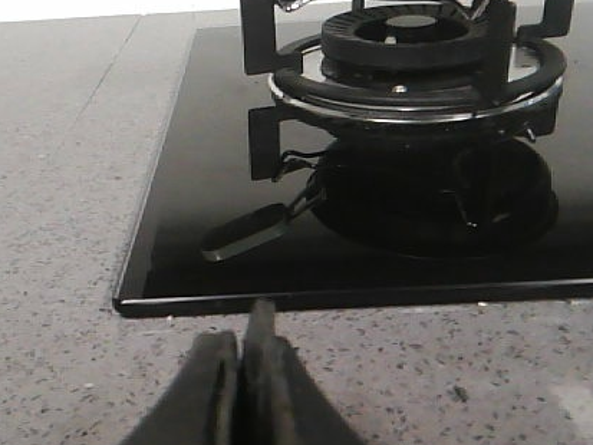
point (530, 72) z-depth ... 0.413 metres
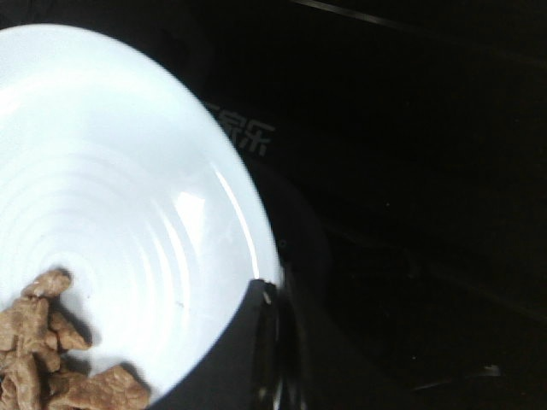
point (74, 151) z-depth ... 0.160 metres
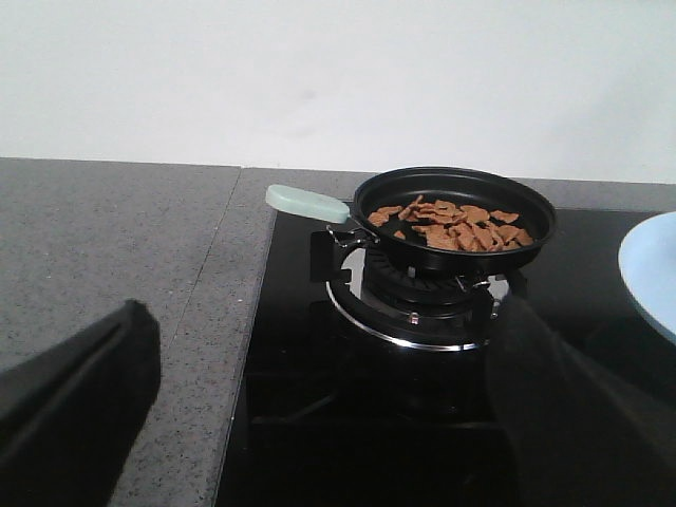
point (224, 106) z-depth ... 0.659 metres
